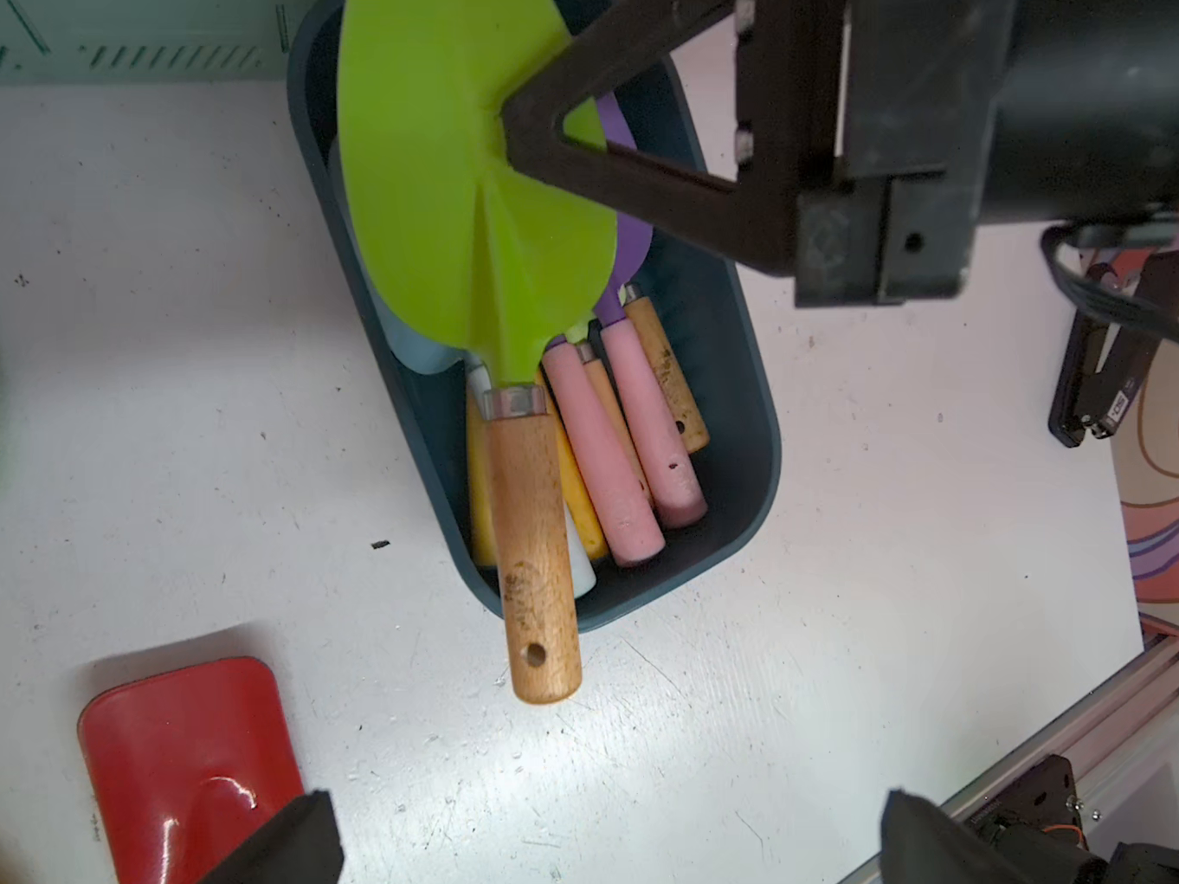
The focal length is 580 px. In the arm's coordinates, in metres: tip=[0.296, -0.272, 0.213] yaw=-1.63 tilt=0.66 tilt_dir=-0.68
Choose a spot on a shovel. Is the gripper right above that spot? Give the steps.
Shovel: at (455, 198)
Going straight down, the gripper lands at: (432, 637)
Gap right in the picture: about -0.014 m (measured parallel to the ground, though from here the point appears right of the landing spot)
Gap up in the picture: about 0.131 m
Picture right, in the arm's axes = (cos(yaw), sin(yaw)) = (cos(-1.63), sin(-1.63)) = (-0.059, -0.998)
Picture up, in the arm's axes = (-sin(yaw), cos(yaw)) = (0.998, -0.059)
Move = gap right * picture right + gap up * picture up = -0.014 * (-0.059, -0.998) + 0.131 * (0.998, -0.059) = (0.132, 0.006) m
Target = tip + move = (0.296, -0.272) + (0.132, 0.006) = (0.428, -0.266) m
Length of the move = sqrt(0.132^2 + 0.006^2) = 0.132 m
Lined up (within 0.02 m)? 0.132 >= 0.02, so no
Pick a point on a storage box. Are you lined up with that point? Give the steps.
Storage box: at (750, 439)
Going straight down, the gripper lands at: (432, 637)
Gap right in the picture: about 0.143 m
Gap up in the picture: about 0.090 m
Picture right, in the arm's axes = (cos(yaw), sin(yaw)) = (cos(-1.63), sin(-1.63)) = (-0.059, -0.998)
Picture up, in the arm's axes = (-sin(yaw), cos(yaw)) = (0.998, -0.059)
Move = gap right * picture right + gap up * picture up = 0.143 * (-0.059, -0.998) + 0.090 * (0.998, -0.059) = (0.081, -0.148) m
Target = tip + move = (0.296, -0.272) + (0.081, -0.148) = (0.377, -0.420) m
Length of the move = sqrt(0.081^2 + (-0.148)^2) = 0.169 m
Lined up (within 0.02 m)? 0.169 >= 0.02, so no
